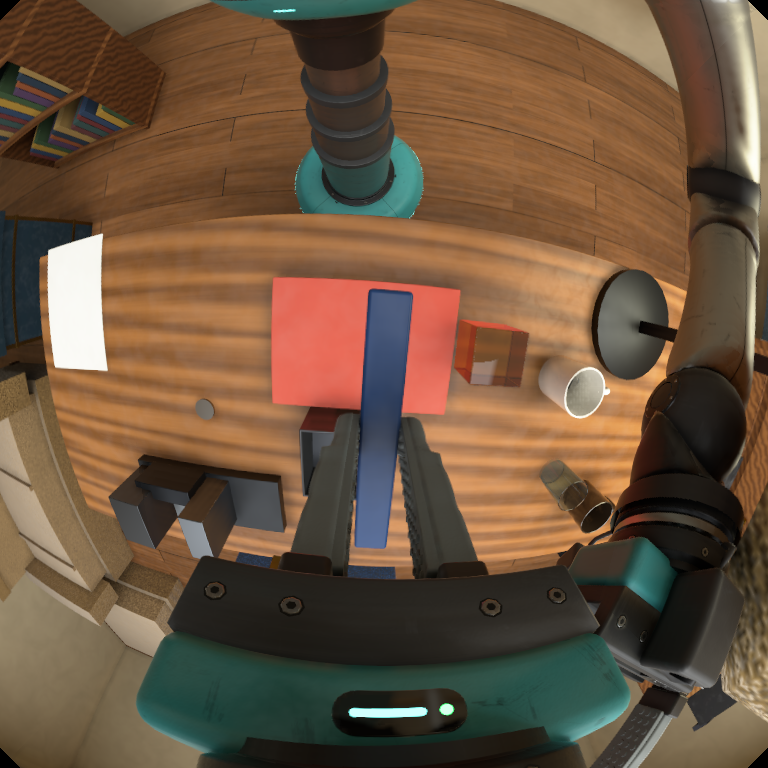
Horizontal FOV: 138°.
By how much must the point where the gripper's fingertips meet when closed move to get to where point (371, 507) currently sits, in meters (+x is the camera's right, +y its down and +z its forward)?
(-0.004, 0.045, 0.001)

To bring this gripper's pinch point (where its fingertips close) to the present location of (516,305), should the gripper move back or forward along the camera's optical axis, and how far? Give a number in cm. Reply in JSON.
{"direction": "forward", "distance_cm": 31.4}

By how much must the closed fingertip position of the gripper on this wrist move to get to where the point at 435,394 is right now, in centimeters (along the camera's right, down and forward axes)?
(8.4, -0.7, 33.2)

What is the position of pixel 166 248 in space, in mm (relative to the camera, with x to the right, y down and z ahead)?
(-375, -234, 426)

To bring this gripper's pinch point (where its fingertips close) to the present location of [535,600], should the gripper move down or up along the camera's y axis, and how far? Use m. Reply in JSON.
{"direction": "down", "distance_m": 0.019}

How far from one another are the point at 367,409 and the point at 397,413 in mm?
14

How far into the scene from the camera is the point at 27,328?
2.364 ft

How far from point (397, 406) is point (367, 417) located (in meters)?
0.015

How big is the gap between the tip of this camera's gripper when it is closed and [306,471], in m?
0.357

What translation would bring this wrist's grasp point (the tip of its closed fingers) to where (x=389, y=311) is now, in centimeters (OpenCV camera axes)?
(0.5, -5.6, -3.0)

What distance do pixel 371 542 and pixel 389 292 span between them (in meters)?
0.142

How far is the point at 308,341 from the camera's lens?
18.34 inches

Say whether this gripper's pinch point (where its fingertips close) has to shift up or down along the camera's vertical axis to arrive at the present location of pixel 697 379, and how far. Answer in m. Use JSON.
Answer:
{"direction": "up", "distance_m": 0.026}

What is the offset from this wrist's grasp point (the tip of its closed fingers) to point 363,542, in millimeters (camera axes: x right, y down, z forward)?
(-10, 72, 10)

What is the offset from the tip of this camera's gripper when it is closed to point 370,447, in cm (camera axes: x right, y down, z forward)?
(-0.4, 0.8, -1.0)

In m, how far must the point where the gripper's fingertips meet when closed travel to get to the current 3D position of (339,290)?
0.327

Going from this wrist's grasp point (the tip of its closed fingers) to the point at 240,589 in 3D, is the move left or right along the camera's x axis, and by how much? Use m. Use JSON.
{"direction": "left", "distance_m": 0.024}

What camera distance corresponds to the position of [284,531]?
0.577 m

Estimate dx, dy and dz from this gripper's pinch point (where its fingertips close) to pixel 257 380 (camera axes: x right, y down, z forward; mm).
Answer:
(-208, -30, 337)

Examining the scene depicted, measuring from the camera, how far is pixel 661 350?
489 mm
